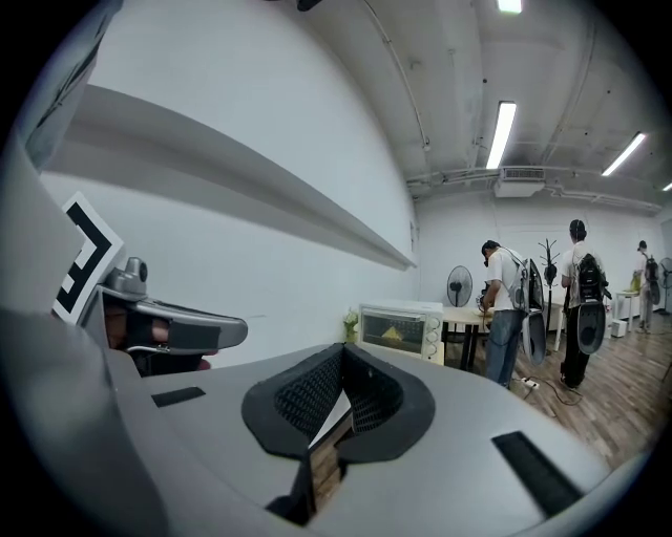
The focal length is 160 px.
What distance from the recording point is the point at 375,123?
1401 millimetres

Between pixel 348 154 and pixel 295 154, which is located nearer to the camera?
pixel 295 154

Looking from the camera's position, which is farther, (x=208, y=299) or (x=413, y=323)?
(x=413, y=323)

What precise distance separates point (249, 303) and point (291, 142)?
0.597m

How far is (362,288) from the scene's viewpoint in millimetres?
1287

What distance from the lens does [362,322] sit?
2.763ft

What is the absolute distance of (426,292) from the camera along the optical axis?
3.142 m

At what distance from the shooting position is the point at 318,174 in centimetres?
58.8

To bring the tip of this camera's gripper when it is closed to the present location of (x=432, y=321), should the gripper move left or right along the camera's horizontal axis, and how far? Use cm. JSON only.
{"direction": "right", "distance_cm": 40.4}

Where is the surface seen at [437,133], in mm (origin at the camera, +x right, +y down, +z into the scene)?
(1361, -1884, 1628)

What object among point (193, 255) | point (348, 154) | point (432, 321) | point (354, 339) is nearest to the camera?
point (193, 255)

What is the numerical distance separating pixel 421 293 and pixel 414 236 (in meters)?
1.241

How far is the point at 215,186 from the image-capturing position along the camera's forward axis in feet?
1.315

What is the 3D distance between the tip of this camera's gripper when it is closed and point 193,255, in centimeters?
49.6

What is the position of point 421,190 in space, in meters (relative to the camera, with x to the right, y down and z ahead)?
(1.771, -1.685, 3.060)

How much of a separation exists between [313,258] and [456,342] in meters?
2.863

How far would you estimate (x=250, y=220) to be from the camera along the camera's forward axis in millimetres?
518

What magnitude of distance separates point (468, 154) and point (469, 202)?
47.16 inches

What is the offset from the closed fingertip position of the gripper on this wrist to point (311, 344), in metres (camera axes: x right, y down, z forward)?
(-0.146, 0.351, 0.661)

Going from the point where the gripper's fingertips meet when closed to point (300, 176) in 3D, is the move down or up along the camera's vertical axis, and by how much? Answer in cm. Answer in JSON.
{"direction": "up", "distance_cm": 37.3}

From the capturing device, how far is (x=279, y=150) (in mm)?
426

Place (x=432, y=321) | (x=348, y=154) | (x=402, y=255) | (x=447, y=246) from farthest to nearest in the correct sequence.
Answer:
(x=447, y=246) > (x=402, y=255) > (x=348, y=154) > (x=432, y=321)

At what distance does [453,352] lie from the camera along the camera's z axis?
195.3 centimetres

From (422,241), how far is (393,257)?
1727mm

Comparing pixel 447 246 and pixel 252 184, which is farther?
pixel 447 246

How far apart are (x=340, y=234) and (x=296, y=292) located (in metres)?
0.496

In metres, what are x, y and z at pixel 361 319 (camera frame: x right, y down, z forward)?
(0.115, 0.288, 0.840)
